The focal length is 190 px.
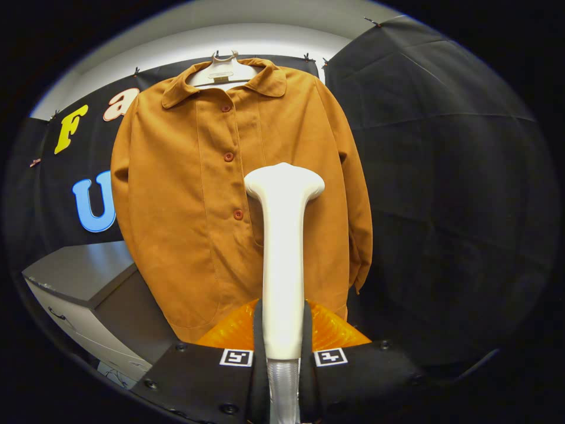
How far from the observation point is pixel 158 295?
0.252 metres

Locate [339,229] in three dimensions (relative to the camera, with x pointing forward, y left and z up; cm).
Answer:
(31.2, -9.5, -3.4)

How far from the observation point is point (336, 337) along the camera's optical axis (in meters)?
0.079

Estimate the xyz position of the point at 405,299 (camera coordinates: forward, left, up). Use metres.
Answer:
(0.591, -0.501, -0.403)

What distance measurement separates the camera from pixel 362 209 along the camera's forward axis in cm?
34.4

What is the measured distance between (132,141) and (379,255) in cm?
93.4

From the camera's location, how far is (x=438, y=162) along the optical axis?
449 mm

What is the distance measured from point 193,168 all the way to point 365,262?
41.1 centimetres

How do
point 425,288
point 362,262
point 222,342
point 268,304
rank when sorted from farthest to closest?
point 425,288 → point 362,262 → point 268,304 → point 222,342

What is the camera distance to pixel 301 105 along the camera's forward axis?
291 millimetres

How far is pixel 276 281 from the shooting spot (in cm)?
12.0

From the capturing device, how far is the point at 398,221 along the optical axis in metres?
0.653

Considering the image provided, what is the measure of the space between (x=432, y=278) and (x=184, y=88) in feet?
2.944

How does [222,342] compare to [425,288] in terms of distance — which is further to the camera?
[425,288]

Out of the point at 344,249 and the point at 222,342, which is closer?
the point at 222,342

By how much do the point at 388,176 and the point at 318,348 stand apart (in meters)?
0.767

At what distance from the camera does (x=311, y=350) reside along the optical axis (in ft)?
0.226

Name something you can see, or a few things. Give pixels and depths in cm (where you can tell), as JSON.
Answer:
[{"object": "pale hanger", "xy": [225, 70]}, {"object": "grey cabinet", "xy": [80, 274]}, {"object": "white garment steamer", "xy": [282, 248], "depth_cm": 13.5}, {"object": "black cloth wall", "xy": [433, 177], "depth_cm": 48.1}, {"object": "brown jacket", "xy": [197, 206], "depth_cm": 27.8}]
